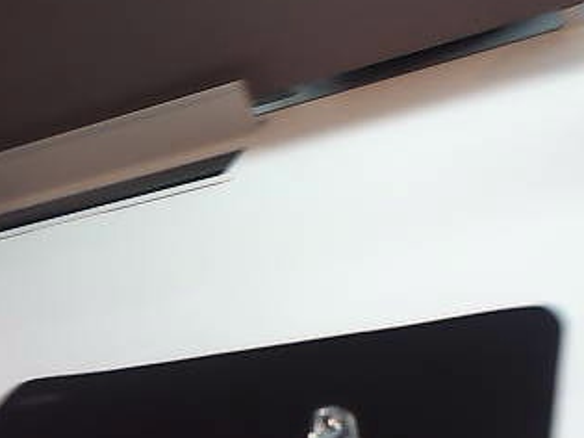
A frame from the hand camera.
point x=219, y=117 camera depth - 84.5 cm
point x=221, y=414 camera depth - 44.4 cm
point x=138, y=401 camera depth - 49.3 cm
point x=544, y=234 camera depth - 46.1 cm
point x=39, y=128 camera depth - 96.1 cm
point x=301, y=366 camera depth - 45.0 cm
